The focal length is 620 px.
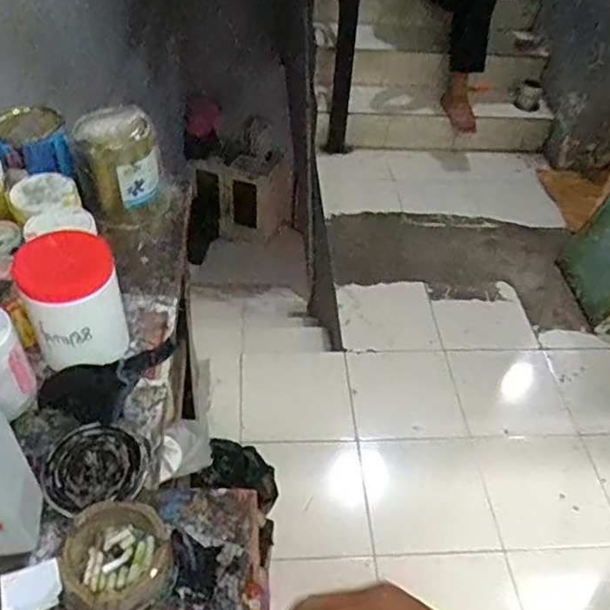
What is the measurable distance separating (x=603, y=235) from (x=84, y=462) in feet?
5.397

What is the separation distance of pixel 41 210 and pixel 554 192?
2.012 meters

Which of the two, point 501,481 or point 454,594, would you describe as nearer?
point 454,594

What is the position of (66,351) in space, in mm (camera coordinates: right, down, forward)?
(-266, 52, 687)

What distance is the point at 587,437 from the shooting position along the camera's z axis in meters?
1.630

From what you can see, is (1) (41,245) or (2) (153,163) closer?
(1) (41,245)

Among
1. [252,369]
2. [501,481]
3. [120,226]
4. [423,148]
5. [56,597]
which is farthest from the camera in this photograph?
[423,148]

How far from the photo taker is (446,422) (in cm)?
163.3

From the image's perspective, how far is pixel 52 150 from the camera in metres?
0.837

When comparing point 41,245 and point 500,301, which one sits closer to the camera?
point 41,245

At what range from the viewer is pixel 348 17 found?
7.476ft

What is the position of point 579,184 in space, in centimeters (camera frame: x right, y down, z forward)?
(101.7, -44.7, 227.9)

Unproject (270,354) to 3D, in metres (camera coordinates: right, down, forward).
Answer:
(-0.097, 0.140, 1.754)

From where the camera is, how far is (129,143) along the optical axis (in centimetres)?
83.4

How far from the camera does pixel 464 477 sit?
1542 mm

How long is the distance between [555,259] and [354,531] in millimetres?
1025

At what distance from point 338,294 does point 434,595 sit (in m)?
0.932

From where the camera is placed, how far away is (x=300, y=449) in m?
1.511

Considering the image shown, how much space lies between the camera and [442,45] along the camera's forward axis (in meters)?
2.360

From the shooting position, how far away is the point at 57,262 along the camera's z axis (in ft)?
2.179

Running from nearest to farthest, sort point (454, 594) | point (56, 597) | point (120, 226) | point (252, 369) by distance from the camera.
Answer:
point (56, 597) < point (120, 226) < point (454, 594) < point (252, 369)

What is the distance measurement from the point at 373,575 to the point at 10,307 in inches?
38.76

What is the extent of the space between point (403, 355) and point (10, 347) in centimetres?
124.0
